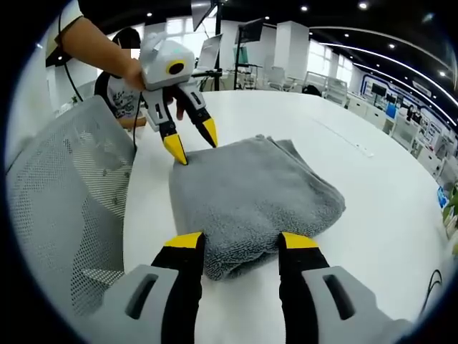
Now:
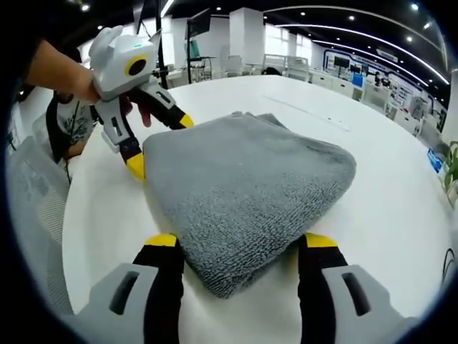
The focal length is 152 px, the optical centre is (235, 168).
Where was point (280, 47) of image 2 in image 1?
[322, 65]
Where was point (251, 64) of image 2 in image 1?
[293, 79]
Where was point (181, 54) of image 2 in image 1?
[229, 56]
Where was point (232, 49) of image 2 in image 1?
[276, 61]
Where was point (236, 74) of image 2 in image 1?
[278, 86]
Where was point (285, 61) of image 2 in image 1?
[326, 81]
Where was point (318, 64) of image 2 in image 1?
[356, 89]
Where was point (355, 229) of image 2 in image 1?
[361, 216]
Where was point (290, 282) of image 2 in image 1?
[322, 231]
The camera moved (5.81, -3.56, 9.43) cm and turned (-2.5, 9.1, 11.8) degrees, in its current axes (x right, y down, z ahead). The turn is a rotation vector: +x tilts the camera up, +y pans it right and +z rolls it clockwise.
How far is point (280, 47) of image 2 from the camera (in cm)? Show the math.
Match in image 1: (322, 65)
Lens distortion: too large to triangulate
Depth by eye ≈ 404.9 cm
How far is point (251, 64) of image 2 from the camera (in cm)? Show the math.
Match in image 1: (293, 79)
Lens distortion: too large to triangulate
Depth by eye ≈ 304.2 cm
